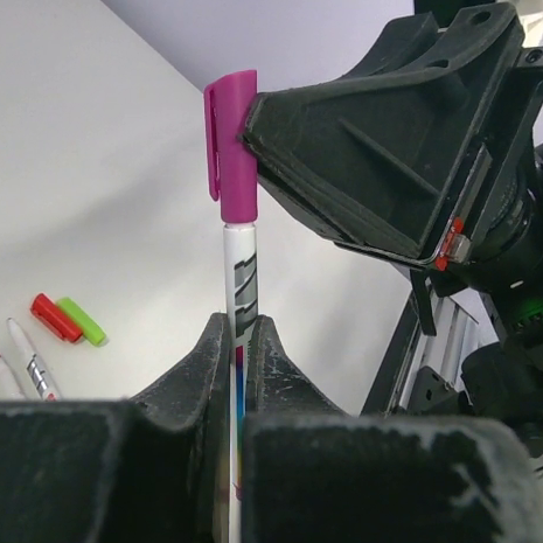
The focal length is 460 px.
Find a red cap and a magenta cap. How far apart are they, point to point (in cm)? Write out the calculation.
Red cap: at (46, 311), depth ≈ 32.0 cm
Magenta cap: at (232, 166), depth ≈ 12.8 cm
Difference in the image plane ≈ 15.6 cm
Depth difference = 32.0 - 12.8 = 19.2 cm
Total distance = √(difference in the image plane² + depth difference²) = √(15.6² + 19.2²) = 24.7 cm
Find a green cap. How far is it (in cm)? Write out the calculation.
Pixel: (95, 334)
Opposite edges: (60, 300), (102, 342)
Apparent size = √((102 - 60)² + (342 - 300)²) = 59 px
True size ≈ 4.4 cm
Distance from the camera = focal length · true size / apparent size = 460 · 4.4 / 59 = 34.3 cm
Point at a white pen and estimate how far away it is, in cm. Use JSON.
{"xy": [35, 364], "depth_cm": 29.3}
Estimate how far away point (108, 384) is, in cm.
31.8
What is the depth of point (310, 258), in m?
0.559
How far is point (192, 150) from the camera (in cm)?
56.7
